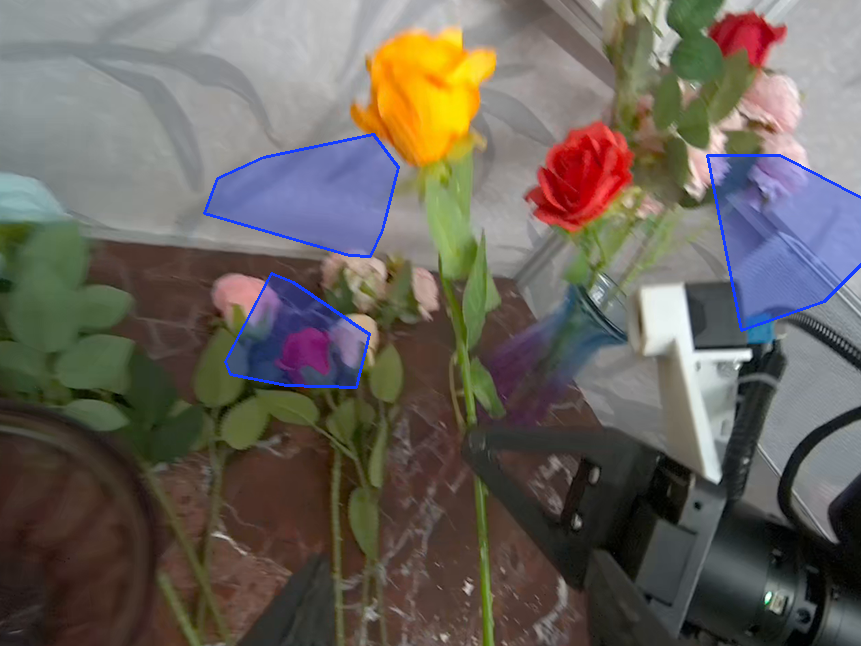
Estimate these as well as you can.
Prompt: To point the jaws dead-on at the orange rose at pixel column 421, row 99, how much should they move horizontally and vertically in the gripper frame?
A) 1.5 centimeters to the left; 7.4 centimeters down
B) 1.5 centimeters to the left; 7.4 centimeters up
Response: B

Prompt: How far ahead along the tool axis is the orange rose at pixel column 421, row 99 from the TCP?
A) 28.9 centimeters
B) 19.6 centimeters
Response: B

